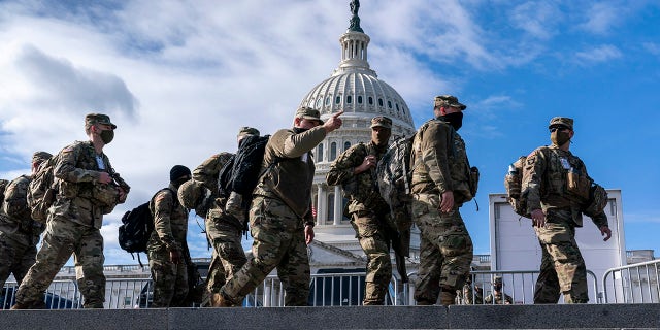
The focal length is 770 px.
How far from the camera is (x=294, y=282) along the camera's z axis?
684 centimetres

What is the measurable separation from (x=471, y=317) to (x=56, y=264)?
4.06 meters

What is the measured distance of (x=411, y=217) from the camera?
7.19 metres

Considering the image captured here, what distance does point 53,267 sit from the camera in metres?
7.25

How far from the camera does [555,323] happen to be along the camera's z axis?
5.14 metres

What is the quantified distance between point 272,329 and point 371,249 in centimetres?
229

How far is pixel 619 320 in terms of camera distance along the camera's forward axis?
508cm

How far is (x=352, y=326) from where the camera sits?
542 centimetres

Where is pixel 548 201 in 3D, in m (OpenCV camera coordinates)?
(2.14, 0.36, 7.62)

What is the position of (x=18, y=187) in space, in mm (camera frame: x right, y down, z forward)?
(-3949, 281, 9805)

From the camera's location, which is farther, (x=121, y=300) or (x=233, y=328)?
(x=121, y=300)

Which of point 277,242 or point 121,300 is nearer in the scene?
point 277,242

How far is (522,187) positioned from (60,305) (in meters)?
7.52

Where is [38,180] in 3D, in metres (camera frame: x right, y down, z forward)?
(-3.12, 0.17, 8.29)

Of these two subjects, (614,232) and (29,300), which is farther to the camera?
(614,232)

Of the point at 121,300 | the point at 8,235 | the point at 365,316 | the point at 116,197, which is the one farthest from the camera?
the point at 121,300

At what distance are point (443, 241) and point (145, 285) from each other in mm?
6136

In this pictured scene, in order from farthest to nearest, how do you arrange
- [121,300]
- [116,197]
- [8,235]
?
[121,300], [8,235], [116,197]

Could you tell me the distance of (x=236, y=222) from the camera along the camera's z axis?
8180mm

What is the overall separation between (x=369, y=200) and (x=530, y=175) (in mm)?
1607

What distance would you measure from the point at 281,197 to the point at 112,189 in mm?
2082

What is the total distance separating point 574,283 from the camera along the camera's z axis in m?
6.97

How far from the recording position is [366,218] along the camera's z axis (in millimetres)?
7816
